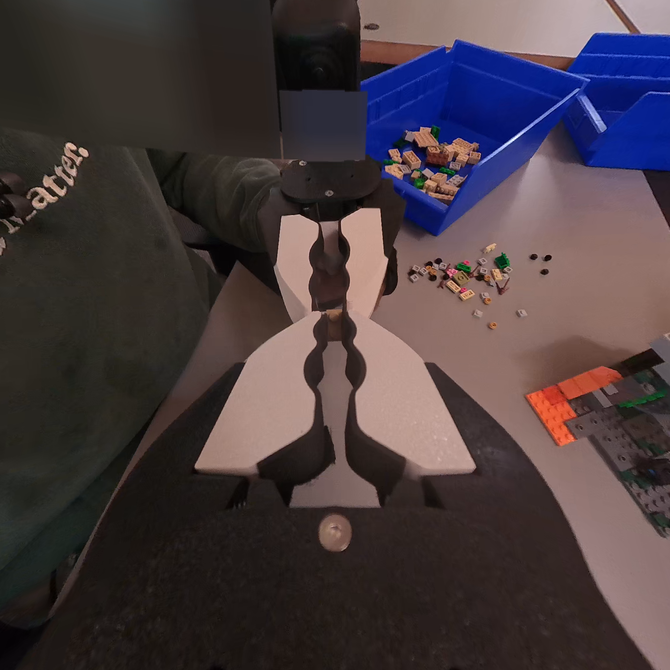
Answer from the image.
camera range to the spot at x=610, y=561 ... 0.212 meters
true distance the spot at x=416, y=86 to the spot at x=500, y=0 ... 0.539 meters
estimated depth of the spot at x=1, y=171 ... 0.150 meters
